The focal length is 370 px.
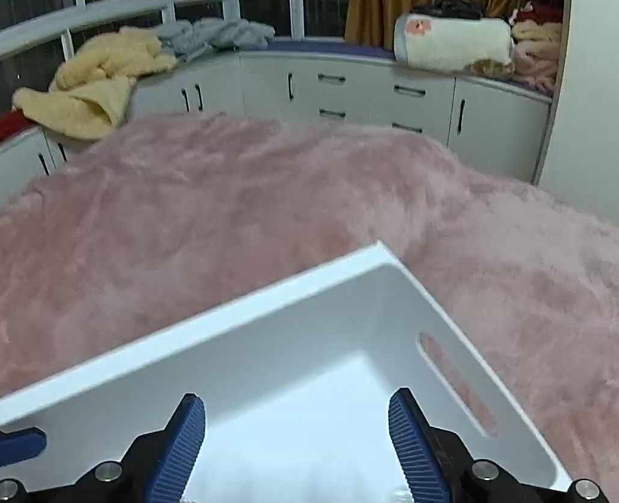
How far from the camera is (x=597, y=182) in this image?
0.832 m

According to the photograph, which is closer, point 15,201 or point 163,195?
point 163,195

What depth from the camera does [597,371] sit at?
0.882ft

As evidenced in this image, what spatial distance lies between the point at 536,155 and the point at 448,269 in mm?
1157

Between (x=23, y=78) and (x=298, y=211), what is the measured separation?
73.72 inches

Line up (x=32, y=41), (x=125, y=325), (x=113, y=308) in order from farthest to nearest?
(x=32, y=41), (x=113, y=308), (x=125, y=325)

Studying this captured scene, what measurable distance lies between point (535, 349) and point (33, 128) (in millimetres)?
1449

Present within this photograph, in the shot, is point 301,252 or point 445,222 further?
point 445,222

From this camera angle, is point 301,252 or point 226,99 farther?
point 226,99

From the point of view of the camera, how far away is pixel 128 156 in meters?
0.680

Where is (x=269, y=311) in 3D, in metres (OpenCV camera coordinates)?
(-0.020, 0.030, 0.185)

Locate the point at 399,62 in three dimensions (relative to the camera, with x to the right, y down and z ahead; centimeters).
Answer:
(34.6, -74.1, 127.9)

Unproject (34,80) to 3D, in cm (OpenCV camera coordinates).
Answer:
(-135.9, -92.8, 134.6)

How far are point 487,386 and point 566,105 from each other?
99.9cm

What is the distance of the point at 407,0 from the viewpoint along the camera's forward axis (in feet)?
4.881

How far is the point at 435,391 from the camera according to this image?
0.212m

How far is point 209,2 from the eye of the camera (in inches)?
81.20

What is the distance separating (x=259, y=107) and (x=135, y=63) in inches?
27.66

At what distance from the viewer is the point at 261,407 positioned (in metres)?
0.244

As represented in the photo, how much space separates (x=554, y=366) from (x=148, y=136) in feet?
2.752

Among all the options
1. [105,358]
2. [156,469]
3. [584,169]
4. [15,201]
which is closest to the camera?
[156,469]

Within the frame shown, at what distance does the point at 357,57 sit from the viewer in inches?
55.45

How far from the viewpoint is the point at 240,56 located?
1680mm
